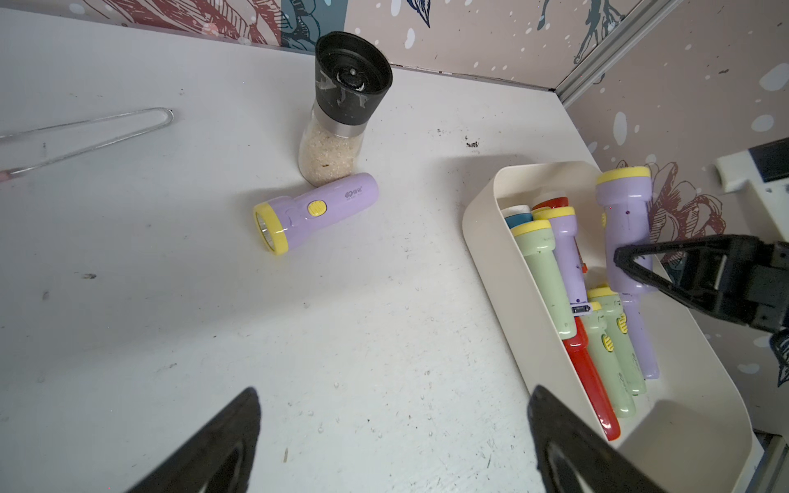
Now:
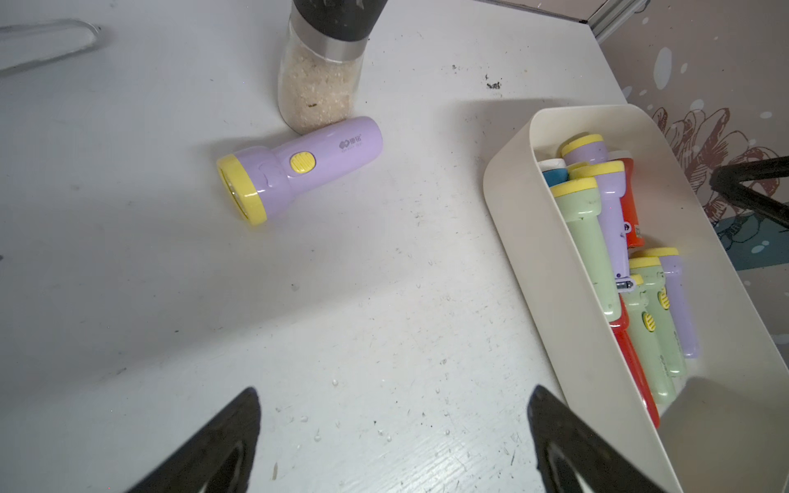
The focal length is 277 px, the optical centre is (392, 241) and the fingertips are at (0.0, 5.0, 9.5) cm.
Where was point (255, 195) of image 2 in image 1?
[281, 232]
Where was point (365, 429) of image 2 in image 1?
[360, 426]
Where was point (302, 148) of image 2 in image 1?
[317, 198]
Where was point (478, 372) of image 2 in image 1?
[458, 383]
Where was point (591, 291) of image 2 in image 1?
[546, 312]
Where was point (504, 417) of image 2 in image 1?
[481, 424]
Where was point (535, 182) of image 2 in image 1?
[498, 224]
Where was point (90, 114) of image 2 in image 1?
[162, 171]
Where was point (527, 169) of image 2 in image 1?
[493, 214]
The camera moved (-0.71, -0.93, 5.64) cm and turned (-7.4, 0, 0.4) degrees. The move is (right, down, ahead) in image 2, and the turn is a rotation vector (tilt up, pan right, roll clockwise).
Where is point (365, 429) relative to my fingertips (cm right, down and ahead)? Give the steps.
Match in image 1: (360, 426)
Lens distortion: small
With the camera's turn undone = (360, 426) rotated by (7.4, 0, -0.4) degrees = (363, 378)
Parallax in y = 378 - 429 = -51 px
Pixels from centre = 378 - 241 = 137 px
Depth = (focal length * move down - pixels from centre * move ahead) / parallax = (277 * (-0.93) - 137 * 5.64) / (-51) = (-257.61 - 772.68) / (-51) = -1030.29 / (-51) = 20.2 cm
Right of the camera ≈ -2.0 cm
Down from the camera ≈ 12.9 cm
Offset = (right, down, depth) - fingertips = (-2.0, 12.9, 20.2) - (0.0, 5.0, 9.5) = (-2.0, 7.9, 10.7) cm
If I closed now, would that point be between the fingertips? no
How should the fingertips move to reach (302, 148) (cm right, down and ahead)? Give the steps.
Match in image 1: (317, 198)
Lens distortion: small, but non-square pixels can throw off triangulation
Depth by eye ≈ 19.4 cm
Right of the camera ≈ -6.3 cm
Down from the camera ≈ -6.0 cm
Offset = (right, down, depth) - fingertips = (-6.3, -6.0, 19.4) - (0.0, 5.0, 9.5) = (-6.3, -11.0, 9.9) cm
If I closed now, would that point be between the fingertips? no
